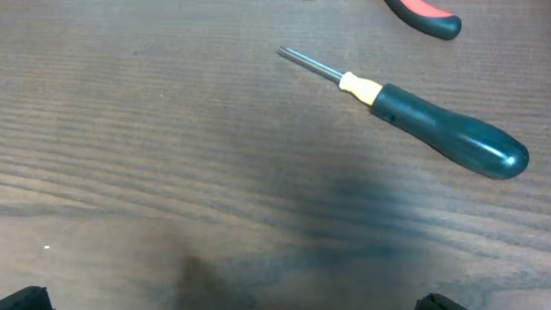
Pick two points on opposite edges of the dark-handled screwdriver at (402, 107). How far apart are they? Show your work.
Physical size ~ 15.1 cm
Edges: (281, 47), (524, 168)
Size in the image = sqrt((524 - 281)**2 + (168 - 47)**2) = 271 px
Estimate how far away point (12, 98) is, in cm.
25.8
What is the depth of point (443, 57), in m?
0.224
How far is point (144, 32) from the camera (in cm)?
27.1
